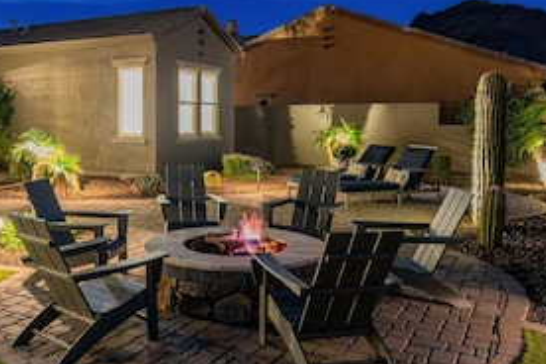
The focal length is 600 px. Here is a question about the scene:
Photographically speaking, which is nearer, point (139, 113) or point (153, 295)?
point (153, 295)

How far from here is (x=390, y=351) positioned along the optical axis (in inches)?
174

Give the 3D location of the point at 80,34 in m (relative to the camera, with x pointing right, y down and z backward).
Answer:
(-4.91, -3.75, -14.55)

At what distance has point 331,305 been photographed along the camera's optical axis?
377 cm

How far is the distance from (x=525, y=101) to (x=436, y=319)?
12.5 m

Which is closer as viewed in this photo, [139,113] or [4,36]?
[139,113]

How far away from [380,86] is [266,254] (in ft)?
55.8

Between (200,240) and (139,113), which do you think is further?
(139,113)

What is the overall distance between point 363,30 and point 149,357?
18352 millimetres

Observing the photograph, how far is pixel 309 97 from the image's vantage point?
21.9 m

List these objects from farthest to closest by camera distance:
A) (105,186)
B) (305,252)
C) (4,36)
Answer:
1. (4,36)
2. (105,186)
3. (305,252)

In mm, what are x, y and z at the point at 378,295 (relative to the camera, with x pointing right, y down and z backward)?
(613, 679, -3875)

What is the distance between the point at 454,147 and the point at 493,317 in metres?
12.1

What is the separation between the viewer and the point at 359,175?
41.1 ft

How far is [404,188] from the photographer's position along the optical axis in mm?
12108

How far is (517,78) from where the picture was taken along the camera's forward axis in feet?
63.0

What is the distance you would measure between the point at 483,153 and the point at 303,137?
10851 mm

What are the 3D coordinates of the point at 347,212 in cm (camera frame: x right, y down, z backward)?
(121, 50, -1079)

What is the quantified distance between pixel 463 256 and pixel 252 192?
6083 mm

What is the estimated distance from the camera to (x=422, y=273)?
205 inches

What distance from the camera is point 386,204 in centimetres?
1163

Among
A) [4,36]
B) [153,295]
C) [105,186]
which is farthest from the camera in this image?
[4,36]

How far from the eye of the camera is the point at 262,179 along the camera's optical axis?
1507cm
